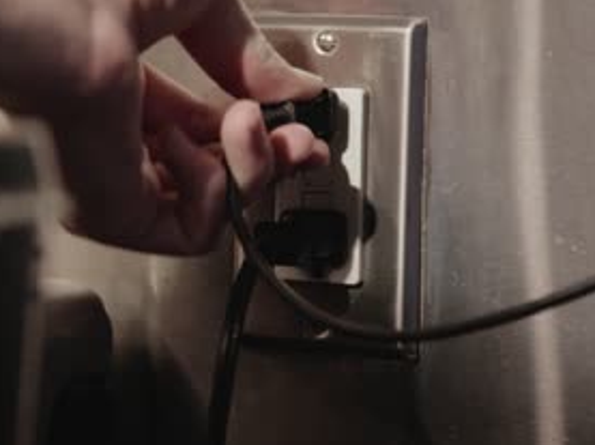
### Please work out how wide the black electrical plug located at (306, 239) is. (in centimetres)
about 2.0 cm

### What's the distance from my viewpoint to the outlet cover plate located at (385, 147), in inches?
about 21.1 in

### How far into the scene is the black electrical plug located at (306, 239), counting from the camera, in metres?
about 0.524 m

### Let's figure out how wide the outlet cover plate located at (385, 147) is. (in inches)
about 2.6 in

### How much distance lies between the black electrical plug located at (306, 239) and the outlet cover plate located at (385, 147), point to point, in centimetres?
about 4.3 cm

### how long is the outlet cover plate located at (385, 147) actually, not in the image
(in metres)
about 0.107 m

